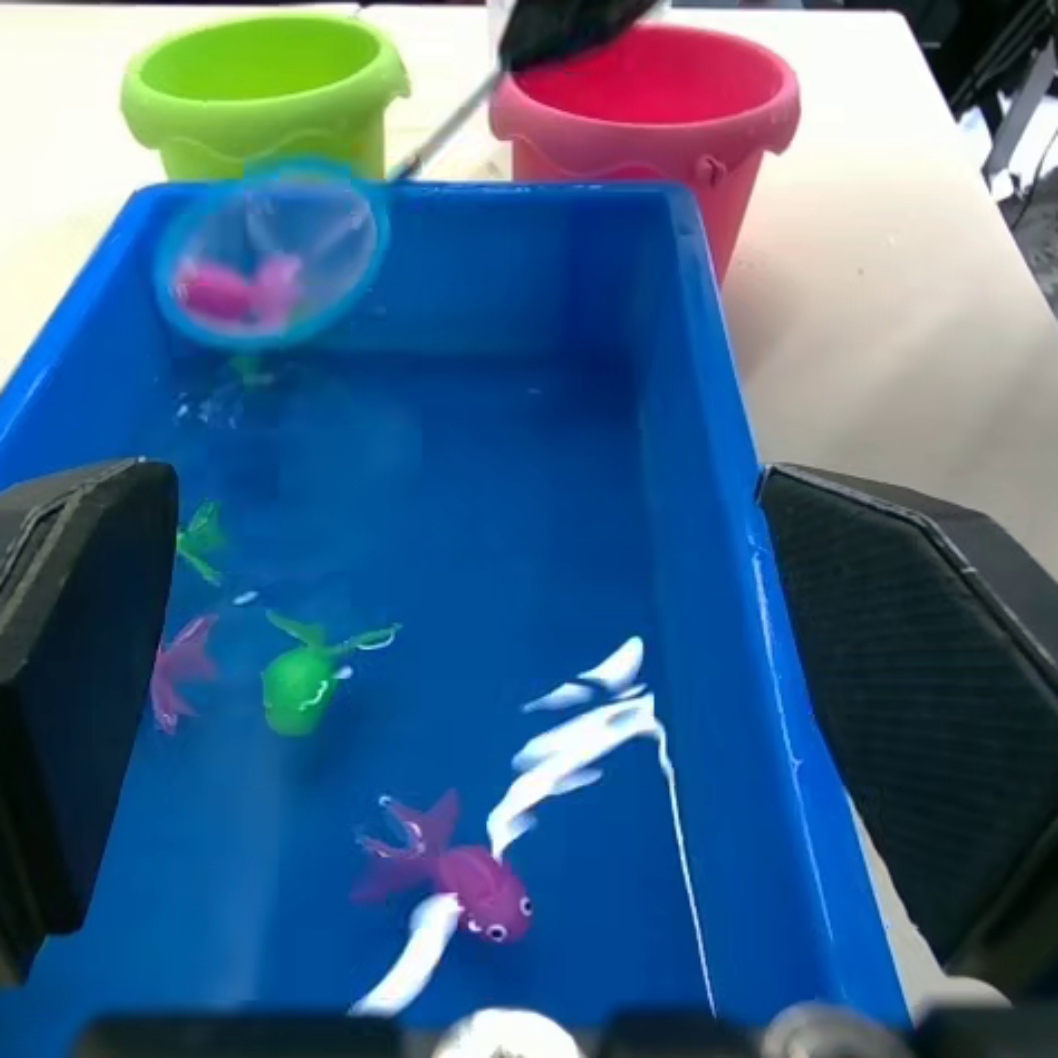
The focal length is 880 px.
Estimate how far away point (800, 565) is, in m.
0.090
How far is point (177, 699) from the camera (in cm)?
22.7
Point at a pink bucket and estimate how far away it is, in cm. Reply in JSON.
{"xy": [686, 106], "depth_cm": 35.2}
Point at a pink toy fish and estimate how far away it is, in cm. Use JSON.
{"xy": [181, 664], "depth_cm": 23.5}
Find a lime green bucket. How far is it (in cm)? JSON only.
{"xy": [246, 65], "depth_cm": 38.8}
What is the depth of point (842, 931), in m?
0.122
